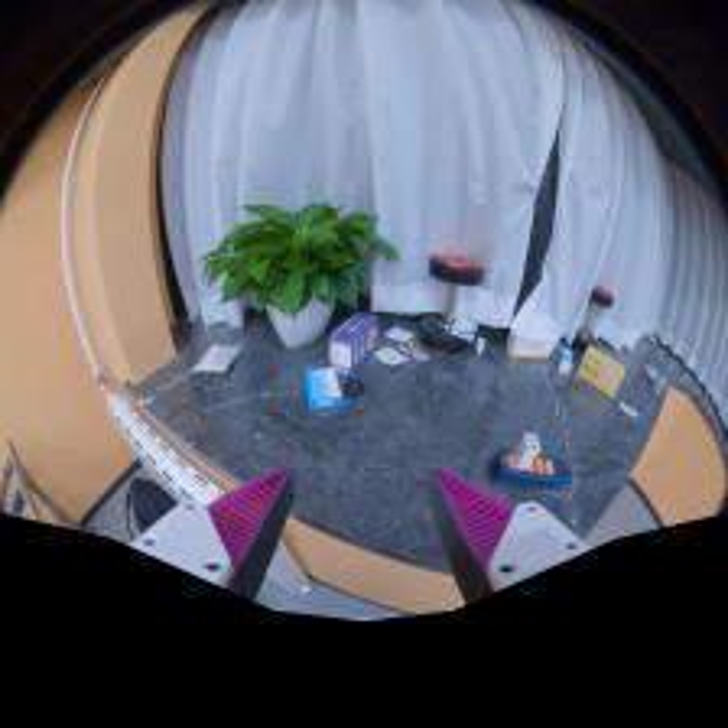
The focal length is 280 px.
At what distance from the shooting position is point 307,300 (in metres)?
0.642

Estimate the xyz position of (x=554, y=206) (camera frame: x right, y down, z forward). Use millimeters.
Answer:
(590, -487, 627)

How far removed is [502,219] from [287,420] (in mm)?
742

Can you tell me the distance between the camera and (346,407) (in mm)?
624

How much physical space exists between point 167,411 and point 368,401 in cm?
50.0

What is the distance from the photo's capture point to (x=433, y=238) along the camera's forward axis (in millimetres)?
765

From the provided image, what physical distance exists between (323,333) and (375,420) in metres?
0.391

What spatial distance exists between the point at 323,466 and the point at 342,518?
11.1cm

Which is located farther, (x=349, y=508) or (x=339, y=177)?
(x=339, y=177)

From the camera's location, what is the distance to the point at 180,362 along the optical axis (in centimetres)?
72.5

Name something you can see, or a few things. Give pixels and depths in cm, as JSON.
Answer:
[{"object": "dark grey speckled table", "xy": [391, 456], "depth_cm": 51.9}, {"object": "blue box", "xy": [326, 388], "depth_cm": 63.4}, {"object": "white curtain", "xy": [391, 131], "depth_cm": 52.3}, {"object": "blue dish", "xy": [531, 469], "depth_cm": 44.3}, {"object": "leafy green plant", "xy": [297, 255], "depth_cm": 57.0}, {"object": "pale upright box", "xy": [352, 339], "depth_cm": 68.8}]

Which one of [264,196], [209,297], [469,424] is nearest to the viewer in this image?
[469,424]

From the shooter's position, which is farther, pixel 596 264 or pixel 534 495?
pixel 596 264

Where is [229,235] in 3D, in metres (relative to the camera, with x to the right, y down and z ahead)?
(-0.369, -0.347, 0.656)

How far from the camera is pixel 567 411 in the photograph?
2.047 ft

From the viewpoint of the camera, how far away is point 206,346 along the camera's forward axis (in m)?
0.802

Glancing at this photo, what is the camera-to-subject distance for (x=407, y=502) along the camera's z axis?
1.436 ft

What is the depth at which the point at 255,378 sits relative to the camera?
0.689m
